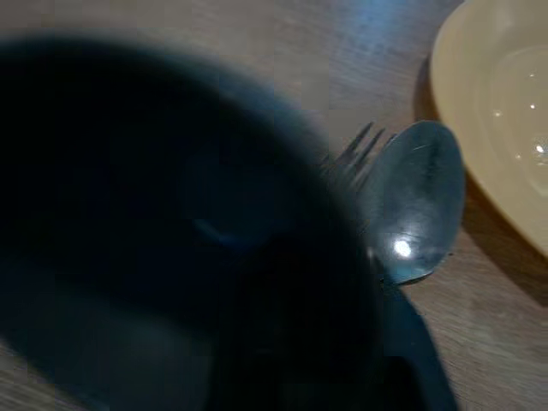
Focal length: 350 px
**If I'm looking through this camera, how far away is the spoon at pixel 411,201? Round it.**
approx. 0.11 meters

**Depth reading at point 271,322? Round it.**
approx. 0.07 meters

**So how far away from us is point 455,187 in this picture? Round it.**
approx. 0.12 meters

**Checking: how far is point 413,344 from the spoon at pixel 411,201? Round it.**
approx. 0.06 meters

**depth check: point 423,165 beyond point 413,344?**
yes

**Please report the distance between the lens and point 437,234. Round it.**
approx. 0.11 meters

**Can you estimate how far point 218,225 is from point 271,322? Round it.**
approx. 0.05 meters

